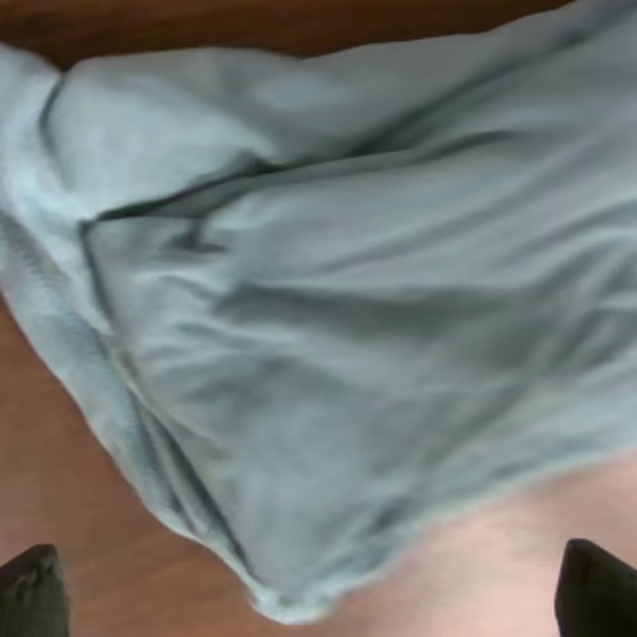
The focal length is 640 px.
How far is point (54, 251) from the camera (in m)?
0.167
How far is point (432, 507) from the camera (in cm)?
23.0
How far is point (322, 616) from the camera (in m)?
0.278
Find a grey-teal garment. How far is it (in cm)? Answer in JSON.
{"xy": [352, 257], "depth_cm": 18.5}
